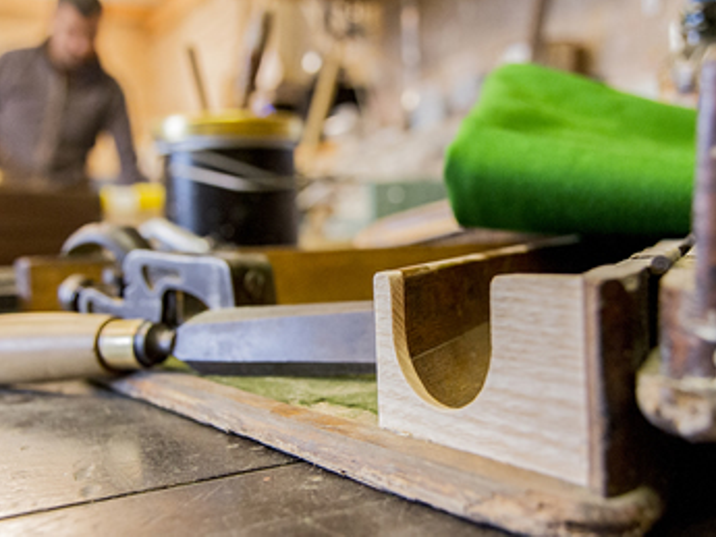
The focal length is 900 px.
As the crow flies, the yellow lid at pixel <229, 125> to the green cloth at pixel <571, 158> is 57.5cm.
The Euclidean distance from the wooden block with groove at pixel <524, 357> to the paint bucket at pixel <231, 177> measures 71.4cm.
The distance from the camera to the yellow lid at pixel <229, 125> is 110.0cm.
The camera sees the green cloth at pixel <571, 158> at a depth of 62.2cm.
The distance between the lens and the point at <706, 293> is 39.0cm.
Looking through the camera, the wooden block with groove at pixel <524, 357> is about 43.7cm away.
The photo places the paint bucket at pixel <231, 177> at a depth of 109.8cm.
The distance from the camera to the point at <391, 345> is 49.9cm.
